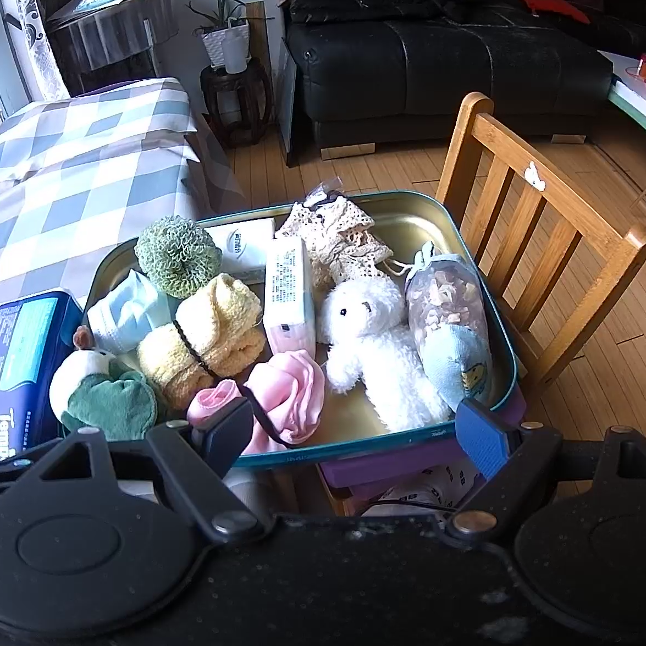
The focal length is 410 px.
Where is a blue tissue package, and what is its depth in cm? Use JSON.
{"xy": [30, 325], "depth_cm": 22.8}
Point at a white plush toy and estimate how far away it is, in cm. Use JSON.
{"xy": [363, 312], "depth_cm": 24.6}
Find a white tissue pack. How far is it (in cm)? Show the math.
Location: (290, 320)
Edges: (265, 298), (311, 296)
Span in pixels = sqrt((311 - 265)^2 + (298 - 296)^2) = 46 px
Real span ≈ 2.9 cm
Distance from the camera = focal length * real span / span in pixels = 410 * 2.9 / 46 = 25.8 cm
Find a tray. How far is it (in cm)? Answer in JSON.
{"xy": [408, 218], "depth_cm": 35.3}
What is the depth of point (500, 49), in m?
0.91
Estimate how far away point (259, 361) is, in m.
0.27
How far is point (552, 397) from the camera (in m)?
0.67
